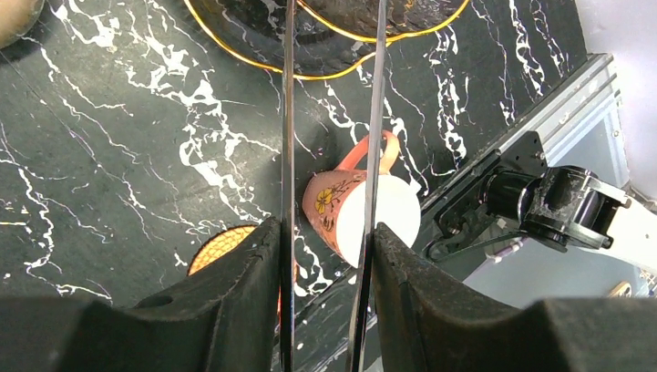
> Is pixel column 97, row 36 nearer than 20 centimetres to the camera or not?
no
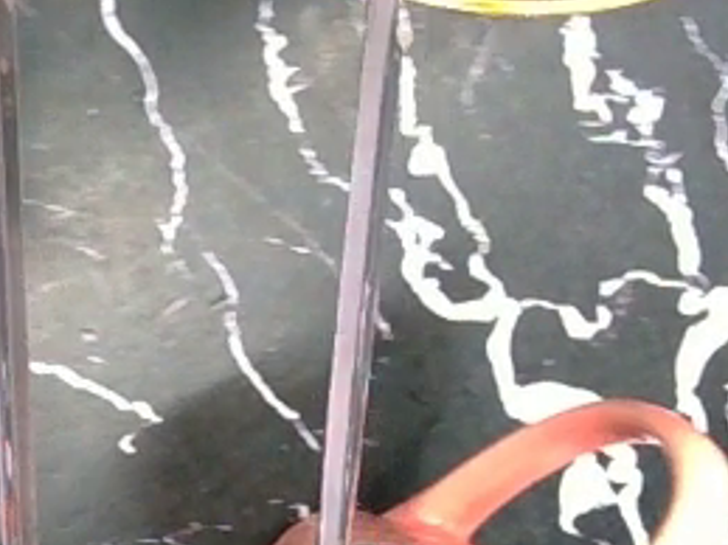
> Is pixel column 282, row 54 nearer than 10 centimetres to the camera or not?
no
